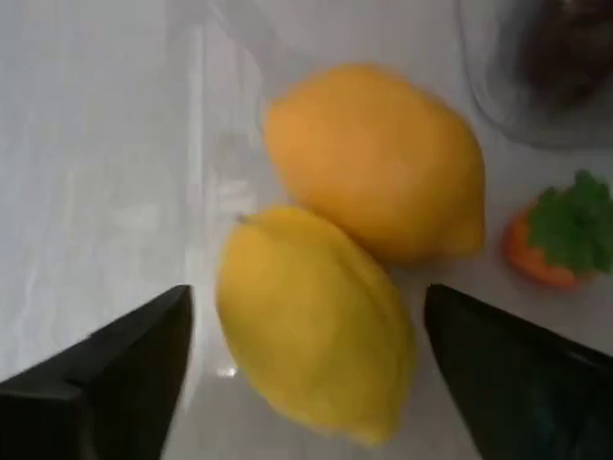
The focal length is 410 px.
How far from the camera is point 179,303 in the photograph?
9.2cm

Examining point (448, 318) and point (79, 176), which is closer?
point (448, 318)

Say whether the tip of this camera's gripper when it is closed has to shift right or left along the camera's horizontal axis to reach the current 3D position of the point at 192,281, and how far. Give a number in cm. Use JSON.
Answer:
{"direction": "left", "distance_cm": 4.2}

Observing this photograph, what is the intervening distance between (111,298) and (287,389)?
0.085 meters

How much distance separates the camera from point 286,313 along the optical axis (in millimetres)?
95

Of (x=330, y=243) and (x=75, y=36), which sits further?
(x=75, y=36)

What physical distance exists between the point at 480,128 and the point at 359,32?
0.063m

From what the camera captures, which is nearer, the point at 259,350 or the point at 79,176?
the point at 259,350

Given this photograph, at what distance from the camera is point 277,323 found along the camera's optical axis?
0.313 ft

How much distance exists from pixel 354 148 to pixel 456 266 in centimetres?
6.0

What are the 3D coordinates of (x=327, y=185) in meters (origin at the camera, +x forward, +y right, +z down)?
(0.109, 0.005, -0.011)

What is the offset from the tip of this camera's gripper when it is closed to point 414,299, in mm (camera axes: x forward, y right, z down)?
(29, 35, 3)

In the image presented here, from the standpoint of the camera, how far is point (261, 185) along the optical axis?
0.511ft

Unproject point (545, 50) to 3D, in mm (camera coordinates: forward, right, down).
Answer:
(132, 73, -55)

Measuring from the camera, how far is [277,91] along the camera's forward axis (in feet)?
0.551

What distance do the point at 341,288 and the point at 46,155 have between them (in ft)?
0.481

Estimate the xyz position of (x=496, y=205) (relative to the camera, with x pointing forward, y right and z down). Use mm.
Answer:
(147, 64, -8)

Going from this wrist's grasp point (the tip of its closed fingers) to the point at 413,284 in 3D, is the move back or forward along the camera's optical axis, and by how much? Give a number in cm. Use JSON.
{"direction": "forward", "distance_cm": 3.1}

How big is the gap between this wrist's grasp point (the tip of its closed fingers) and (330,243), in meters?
0.019

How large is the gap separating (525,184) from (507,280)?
0.035m

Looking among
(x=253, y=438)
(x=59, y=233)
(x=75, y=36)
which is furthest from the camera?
(x=75, y=36)

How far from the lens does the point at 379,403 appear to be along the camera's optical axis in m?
0.099

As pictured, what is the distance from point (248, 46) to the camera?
0.176 metres

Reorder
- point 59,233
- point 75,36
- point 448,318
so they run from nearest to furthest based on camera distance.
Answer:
point 448,318 → point 59,233 → point 75,36

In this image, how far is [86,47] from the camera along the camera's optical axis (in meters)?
0.184

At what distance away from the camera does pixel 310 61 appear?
0.171m

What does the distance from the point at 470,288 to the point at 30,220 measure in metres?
0.168
